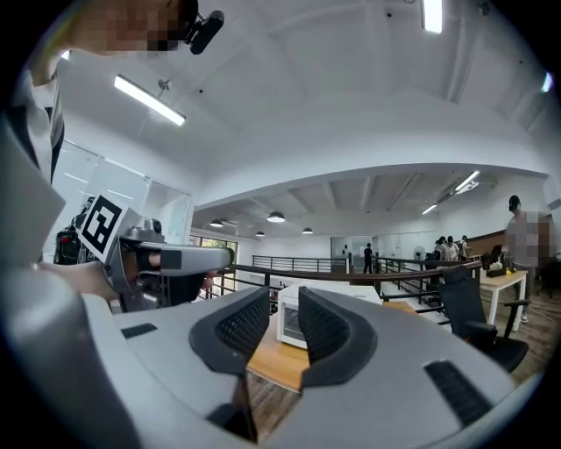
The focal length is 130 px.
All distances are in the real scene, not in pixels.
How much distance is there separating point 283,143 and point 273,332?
7.556 ft

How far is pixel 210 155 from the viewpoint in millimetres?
2855

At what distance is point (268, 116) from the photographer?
210.9cm

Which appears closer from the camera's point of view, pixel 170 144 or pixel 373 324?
pixel 373 324

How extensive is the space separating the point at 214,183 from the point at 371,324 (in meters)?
3.08

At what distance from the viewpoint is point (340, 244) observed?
598.8 cm

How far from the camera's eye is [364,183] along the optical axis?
362.9 centimetres

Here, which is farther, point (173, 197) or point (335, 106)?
point (173, 197)

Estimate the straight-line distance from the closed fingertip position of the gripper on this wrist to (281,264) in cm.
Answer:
660.4

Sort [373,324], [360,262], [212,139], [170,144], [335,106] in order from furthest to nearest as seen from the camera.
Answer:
[360,262] > [212,139] > [170,144] > [335,106] > [373,324]

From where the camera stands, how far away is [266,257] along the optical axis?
6636 millimetres

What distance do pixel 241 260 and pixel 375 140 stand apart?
7184mm

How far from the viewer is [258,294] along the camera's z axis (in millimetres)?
94

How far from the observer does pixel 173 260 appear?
0.11m

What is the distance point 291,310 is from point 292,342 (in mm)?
152

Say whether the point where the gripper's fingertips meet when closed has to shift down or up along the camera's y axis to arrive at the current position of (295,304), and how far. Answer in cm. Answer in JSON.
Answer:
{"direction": "down", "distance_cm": 27.9}

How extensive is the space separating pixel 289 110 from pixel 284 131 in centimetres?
47.7

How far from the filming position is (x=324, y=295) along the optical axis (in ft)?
0.29

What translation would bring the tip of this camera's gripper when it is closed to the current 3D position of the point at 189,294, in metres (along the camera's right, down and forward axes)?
(-0.118, 0.041, 0.033)

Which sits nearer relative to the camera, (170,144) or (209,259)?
(209,259)

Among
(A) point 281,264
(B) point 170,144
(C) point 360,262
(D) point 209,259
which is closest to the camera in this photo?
(D) point 209,259

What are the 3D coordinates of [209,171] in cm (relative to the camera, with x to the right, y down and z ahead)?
(-179.8, -124.0, 281.8)

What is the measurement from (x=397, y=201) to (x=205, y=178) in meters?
6.27

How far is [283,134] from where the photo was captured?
78.71 inches

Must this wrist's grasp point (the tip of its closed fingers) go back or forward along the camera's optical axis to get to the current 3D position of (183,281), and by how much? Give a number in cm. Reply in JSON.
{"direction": "forward", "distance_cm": 2.4}

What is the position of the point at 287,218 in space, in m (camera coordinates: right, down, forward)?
(0.105, -0.192, 6.011)

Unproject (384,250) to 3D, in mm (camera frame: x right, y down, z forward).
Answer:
(4212, 1159, 4779)
